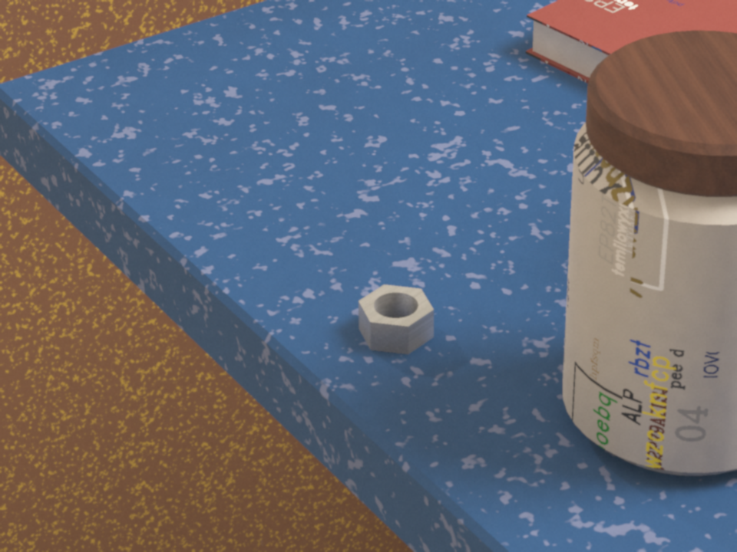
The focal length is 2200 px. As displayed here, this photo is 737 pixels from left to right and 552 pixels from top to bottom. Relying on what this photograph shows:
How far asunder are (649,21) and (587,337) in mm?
222

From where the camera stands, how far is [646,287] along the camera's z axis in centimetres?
55.2

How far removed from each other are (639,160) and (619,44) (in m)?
0.224

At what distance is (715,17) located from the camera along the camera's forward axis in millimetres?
770

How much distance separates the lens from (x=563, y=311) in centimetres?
65.1

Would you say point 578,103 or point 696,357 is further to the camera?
point 578,103

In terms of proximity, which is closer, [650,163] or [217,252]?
[650,163]

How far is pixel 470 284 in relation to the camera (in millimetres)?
663

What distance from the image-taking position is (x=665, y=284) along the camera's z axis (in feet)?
1.800

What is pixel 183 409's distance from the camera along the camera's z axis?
130.8cm

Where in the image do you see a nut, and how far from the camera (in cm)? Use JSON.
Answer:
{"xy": [396, 319], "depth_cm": 63.1}

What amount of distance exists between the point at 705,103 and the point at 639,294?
0.051 metres

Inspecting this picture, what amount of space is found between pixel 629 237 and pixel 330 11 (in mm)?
288

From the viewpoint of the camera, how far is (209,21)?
31.69 inches

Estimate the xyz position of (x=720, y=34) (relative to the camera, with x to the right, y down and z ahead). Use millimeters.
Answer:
(92, -63, 574)

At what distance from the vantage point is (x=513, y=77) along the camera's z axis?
76.7 centimetres

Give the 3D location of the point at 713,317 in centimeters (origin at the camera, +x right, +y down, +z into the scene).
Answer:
(8.6, 1.0, 55.1)

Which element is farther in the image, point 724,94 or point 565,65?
point 565,65
